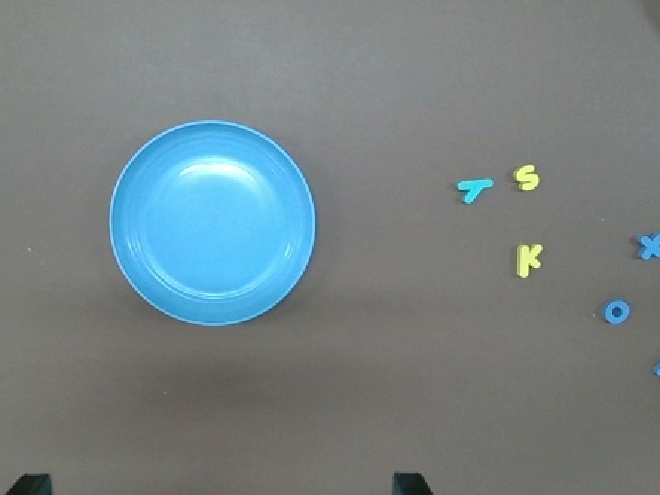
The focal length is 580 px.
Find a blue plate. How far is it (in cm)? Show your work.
Position in the image: (211, 205)
Edge pixels: (110, 222), (314, 222)
Apparent span = 314 - 110 = 204 px
Real span ≈ 19.6 cm
Distance = focal length × real span / apparent span = 580 × 19.6 / 204 = 55.7 cm
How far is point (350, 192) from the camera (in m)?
0.573
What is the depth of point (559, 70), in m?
0.555
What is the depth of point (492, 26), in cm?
54.7
